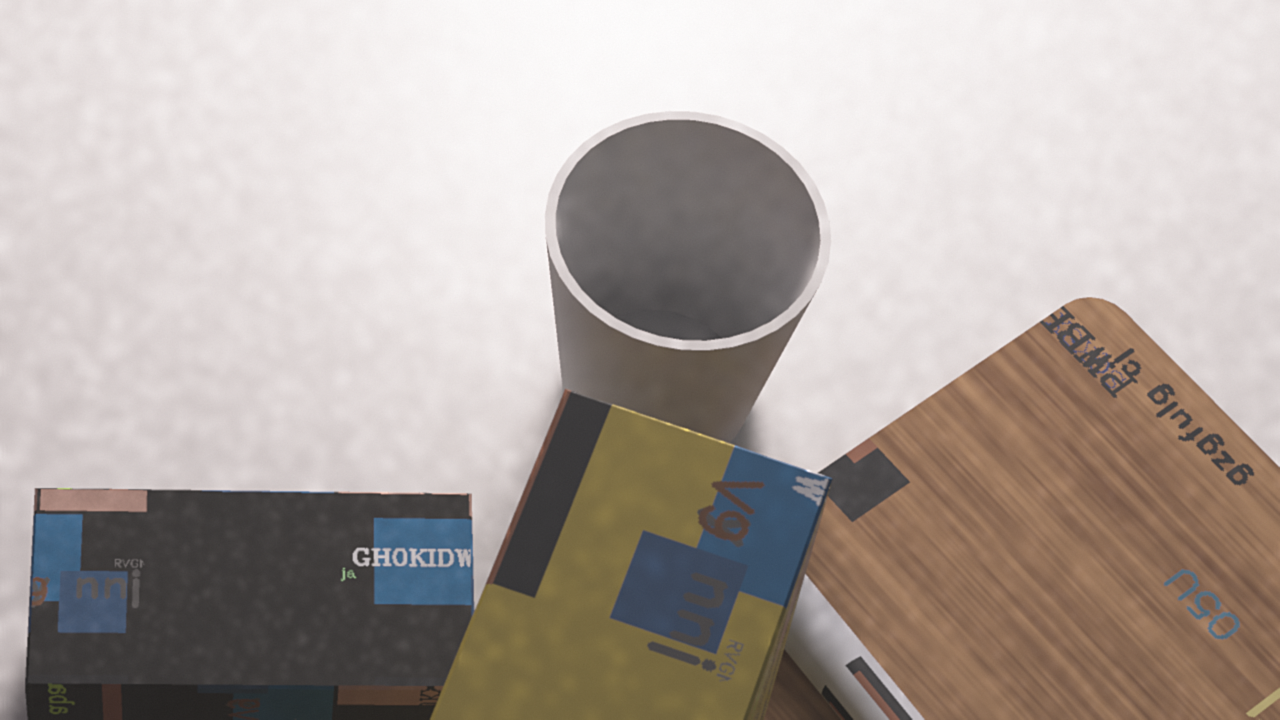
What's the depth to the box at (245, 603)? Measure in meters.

About 0.973 metres.

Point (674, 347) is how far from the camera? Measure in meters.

About 1.020 metres.

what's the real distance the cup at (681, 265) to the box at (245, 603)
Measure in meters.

About 0.200 metres.

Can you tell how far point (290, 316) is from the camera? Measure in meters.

About 1.114 metres.

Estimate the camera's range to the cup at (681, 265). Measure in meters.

About 1.108 metres.

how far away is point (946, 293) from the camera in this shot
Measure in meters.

About 1.142 metres.

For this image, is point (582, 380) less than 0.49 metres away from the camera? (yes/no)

No.

